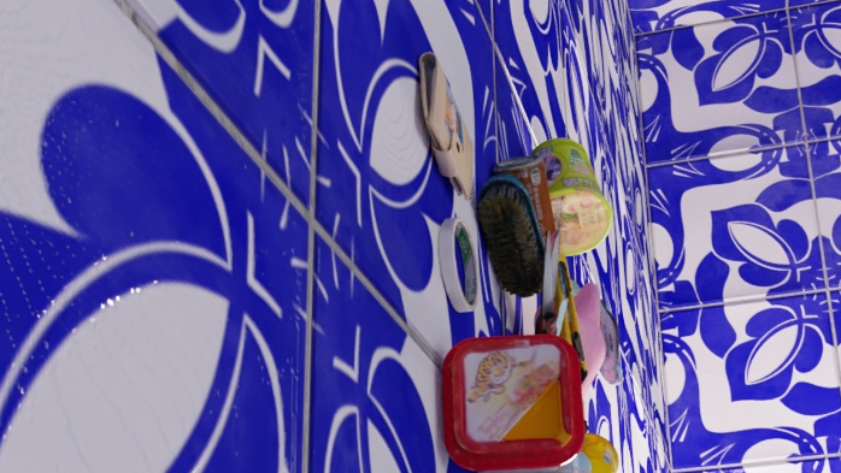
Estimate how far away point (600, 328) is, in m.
1.412
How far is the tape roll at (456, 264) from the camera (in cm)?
100.4
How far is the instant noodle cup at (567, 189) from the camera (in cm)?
139.7
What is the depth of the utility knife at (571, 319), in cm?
121.7
